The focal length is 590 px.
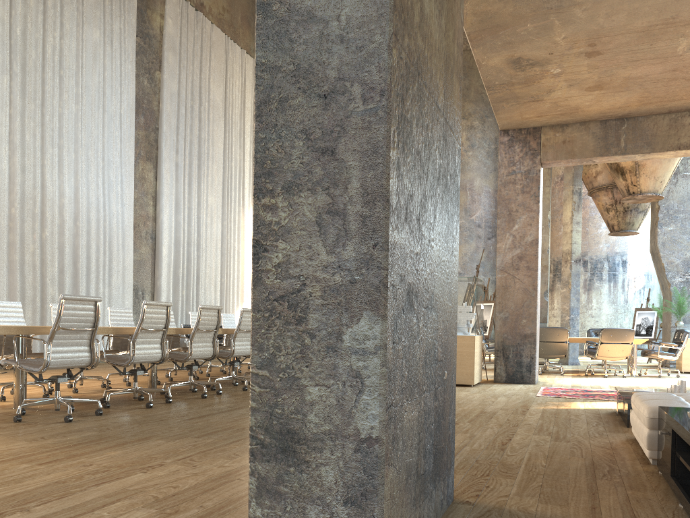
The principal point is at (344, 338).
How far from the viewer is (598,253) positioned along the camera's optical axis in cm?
2090

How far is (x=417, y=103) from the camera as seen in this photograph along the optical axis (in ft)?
6.44

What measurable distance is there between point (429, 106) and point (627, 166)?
11881mm

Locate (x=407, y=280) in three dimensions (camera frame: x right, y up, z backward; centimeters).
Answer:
(20, 19, -190)

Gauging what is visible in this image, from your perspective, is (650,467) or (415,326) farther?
(650,467)

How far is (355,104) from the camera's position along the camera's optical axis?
1.72 meters

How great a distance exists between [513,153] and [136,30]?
910 centimetres

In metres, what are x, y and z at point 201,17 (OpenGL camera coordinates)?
(-3.62, 8.09, -14.89)

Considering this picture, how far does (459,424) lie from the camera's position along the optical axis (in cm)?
497

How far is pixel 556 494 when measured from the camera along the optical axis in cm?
287

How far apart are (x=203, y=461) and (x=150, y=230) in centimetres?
1125

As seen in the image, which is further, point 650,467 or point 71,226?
point 71,226

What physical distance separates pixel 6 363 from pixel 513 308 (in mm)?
6778

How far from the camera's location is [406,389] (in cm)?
192

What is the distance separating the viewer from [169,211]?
13945 millimetres

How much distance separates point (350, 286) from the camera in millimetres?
1731

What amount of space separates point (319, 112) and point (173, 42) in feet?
46.9

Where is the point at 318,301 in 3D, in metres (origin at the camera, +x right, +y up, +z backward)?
(-0.08, 0.11, -1.77)

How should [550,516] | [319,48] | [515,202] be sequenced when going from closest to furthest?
[319,48]
[550,516]
[515,202]

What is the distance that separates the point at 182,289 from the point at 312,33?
13.3 m

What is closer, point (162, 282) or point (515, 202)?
point (515, 202)

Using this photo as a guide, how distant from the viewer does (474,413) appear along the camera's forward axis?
568 centimetres

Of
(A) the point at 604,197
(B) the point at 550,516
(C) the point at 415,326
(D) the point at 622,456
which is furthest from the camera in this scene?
(A) the point at 604,197
